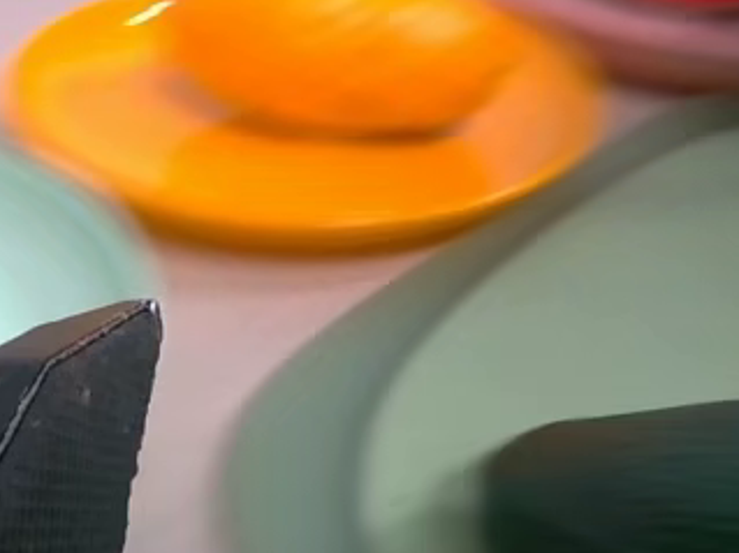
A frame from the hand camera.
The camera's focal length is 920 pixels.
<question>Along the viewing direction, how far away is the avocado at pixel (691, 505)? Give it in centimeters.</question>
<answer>roughly 12.7 cm</answer>
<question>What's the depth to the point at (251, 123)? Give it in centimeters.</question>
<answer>roughly 30.2 cm</answer>
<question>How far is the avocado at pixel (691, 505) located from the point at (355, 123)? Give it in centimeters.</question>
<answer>roughly 18.6 cm</answer>
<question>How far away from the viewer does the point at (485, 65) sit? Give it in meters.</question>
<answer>roughly 0.291 m</answer>
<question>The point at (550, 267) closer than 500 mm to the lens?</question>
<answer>yes</answer>
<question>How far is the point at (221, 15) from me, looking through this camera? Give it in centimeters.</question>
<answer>roughly 28.1 cm</answer>
